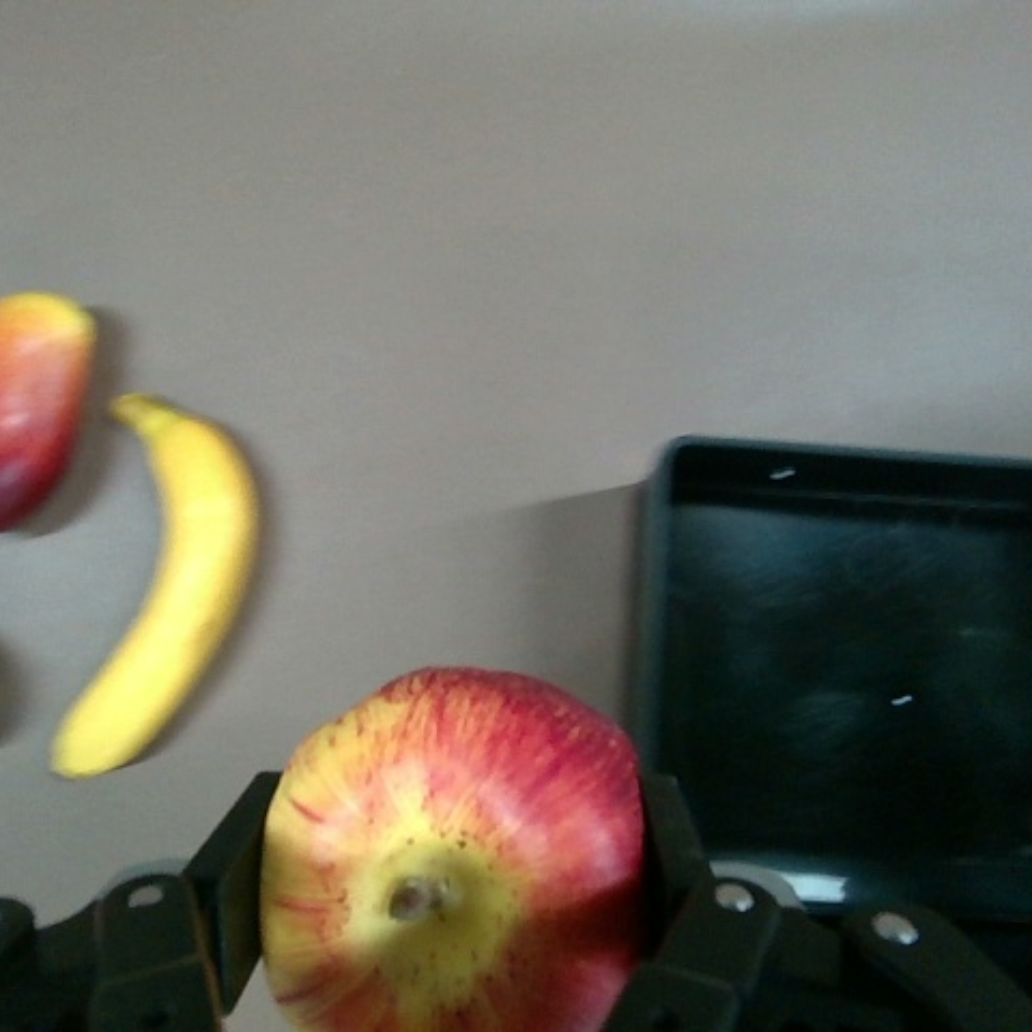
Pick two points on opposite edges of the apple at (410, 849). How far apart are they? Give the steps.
True span: about 5.9 cm
Endpoints: (265, 849), (643, 849)
Span in pixels = 643 - 265 = 378 px
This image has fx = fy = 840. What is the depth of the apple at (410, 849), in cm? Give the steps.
Distance = focal length * true span / span in pixels = 840 * 5.9 / 378 = 13.1 cm
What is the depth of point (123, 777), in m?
0.42
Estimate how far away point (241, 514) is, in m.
0.40
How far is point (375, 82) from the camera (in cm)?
44.0
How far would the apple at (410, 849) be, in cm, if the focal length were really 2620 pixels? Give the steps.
Distance = focal length * true span / span in pixels = 2620 * 5.9 / 378 = 40.9 cm
